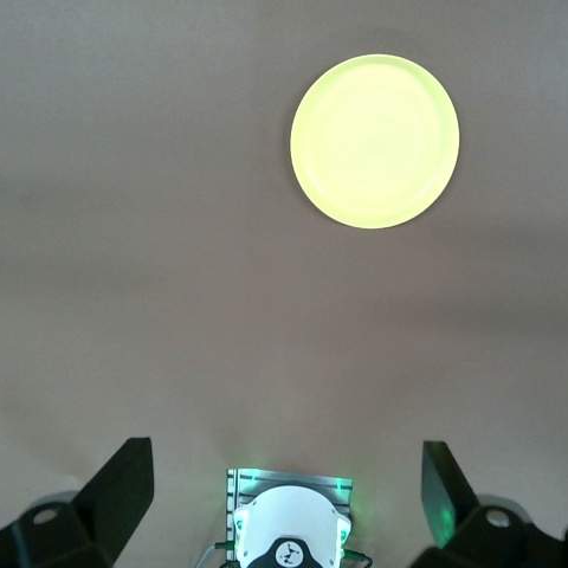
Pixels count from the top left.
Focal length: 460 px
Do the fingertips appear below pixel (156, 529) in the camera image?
no

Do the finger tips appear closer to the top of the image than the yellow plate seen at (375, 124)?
no

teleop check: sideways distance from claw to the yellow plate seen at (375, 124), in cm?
right 7.3

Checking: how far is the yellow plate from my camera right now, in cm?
50.8

